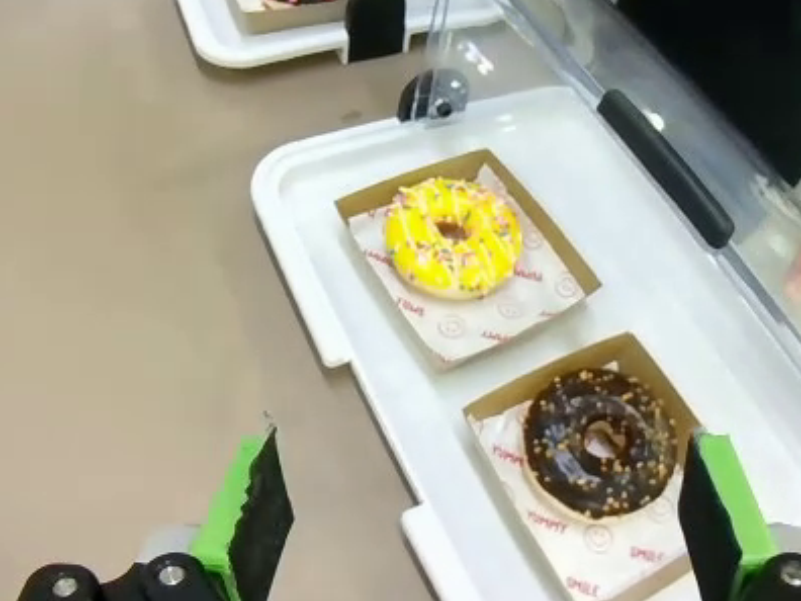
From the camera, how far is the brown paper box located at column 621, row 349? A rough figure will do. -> About 18 inches
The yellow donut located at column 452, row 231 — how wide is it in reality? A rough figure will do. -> About 4 inches
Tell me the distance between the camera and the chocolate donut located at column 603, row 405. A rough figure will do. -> About 16 inches
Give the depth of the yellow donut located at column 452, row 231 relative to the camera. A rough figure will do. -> About 19 inches
